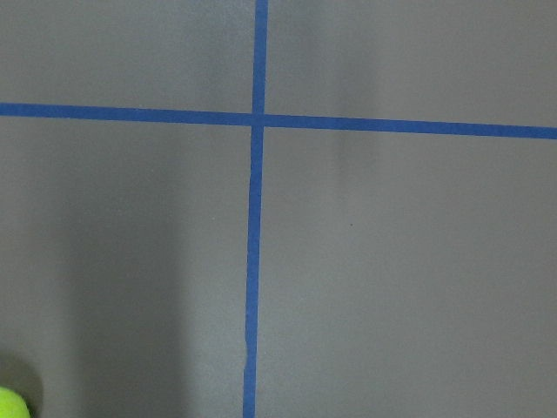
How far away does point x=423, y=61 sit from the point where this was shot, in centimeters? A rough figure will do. About 34 cm
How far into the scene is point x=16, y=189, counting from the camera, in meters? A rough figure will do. About 0.32 m
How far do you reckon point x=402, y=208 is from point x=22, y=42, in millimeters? About 333 mm
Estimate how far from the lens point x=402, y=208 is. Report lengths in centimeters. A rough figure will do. About 34 cm
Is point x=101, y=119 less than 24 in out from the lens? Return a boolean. True
